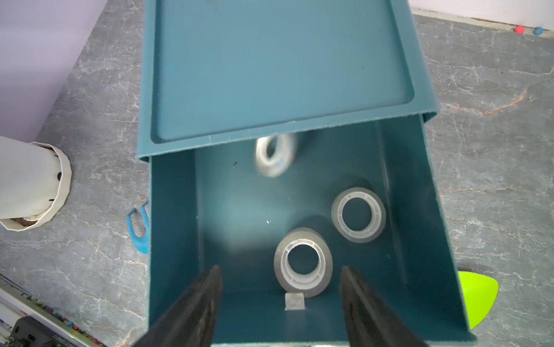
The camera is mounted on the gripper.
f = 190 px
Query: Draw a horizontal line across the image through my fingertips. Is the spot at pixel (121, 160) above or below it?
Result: Above
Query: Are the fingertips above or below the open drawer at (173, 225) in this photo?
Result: Below
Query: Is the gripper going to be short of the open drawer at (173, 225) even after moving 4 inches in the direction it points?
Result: Nope
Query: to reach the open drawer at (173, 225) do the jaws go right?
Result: Nope
